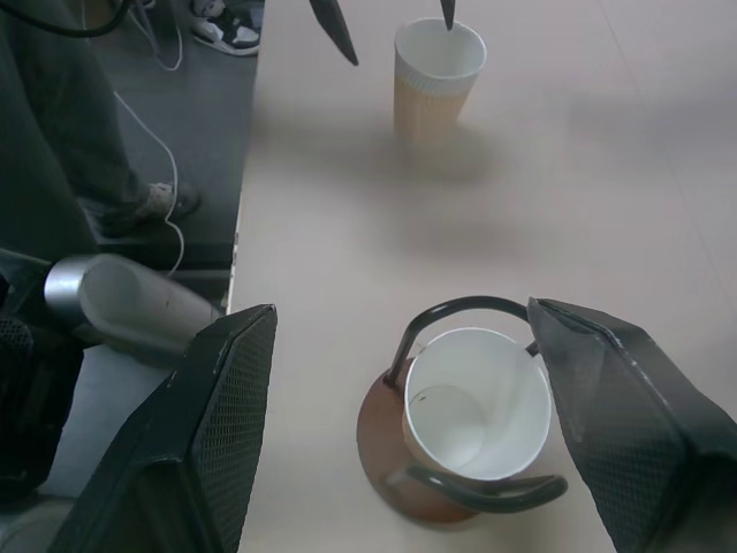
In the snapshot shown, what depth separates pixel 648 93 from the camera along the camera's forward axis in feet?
1.567

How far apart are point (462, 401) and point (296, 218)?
0.193 meters

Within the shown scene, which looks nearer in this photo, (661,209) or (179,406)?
(179,406)

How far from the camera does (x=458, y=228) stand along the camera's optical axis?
14.86 inches

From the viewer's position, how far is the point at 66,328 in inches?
15.83

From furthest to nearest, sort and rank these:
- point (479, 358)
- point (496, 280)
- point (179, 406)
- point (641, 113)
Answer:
1. point (641, 113)
2. point (496, 280)
3. point (479, 358)
4. point (179, 406)

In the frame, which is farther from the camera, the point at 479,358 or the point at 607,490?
the point at 479,358

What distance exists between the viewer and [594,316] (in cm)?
8.3

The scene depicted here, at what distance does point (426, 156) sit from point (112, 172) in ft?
2.469

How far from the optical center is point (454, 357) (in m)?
0.261

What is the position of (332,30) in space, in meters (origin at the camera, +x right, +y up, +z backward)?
(-0.021, 0.170, -0.312)

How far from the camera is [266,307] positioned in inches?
3.87

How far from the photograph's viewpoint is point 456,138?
16.74 inches

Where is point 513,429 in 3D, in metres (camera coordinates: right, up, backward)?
(0.084, -0.085, -0.253)

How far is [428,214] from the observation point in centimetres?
38.2

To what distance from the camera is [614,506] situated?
7.1cm

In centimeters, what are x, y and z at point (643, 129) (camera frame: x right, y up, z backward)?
(28.1, 14.7, -45.1)

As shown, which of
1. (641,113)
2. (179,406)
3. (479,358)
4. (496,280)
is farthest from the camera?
(641,113)

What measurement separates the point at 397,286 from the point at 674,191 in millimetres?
283

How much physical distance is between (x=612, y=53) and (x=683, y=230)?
0.774 ft

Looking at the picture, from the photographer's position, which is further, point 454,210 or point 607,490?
point 454,210

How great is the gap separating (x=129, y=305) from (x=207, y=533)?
42.8cm
